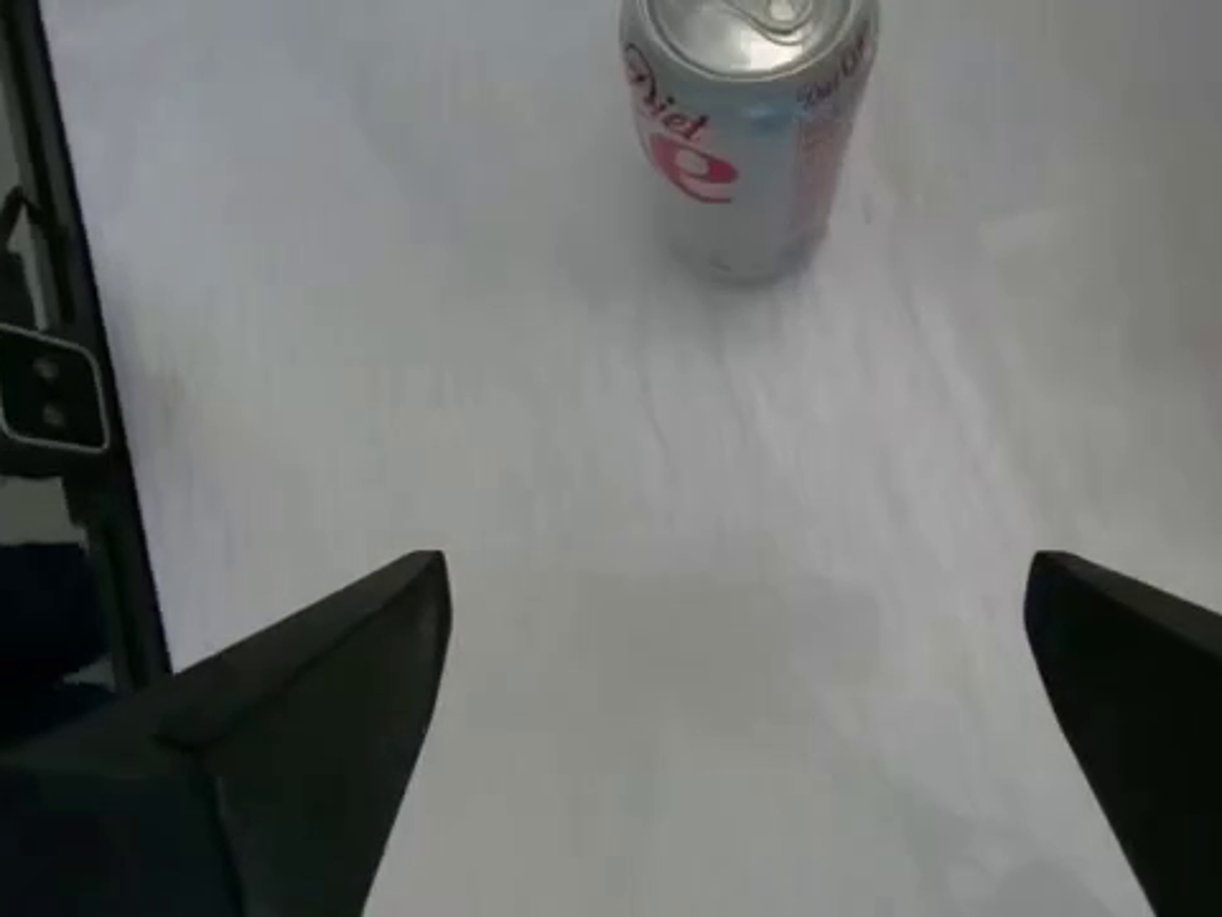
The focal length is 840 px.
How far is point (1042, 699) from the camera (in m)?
0.286
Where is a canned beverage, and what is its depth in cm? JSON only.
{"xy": [747, 67], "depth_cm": 19.5}
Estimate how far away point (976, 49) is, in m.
0.320
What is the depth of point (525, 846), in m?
0.294
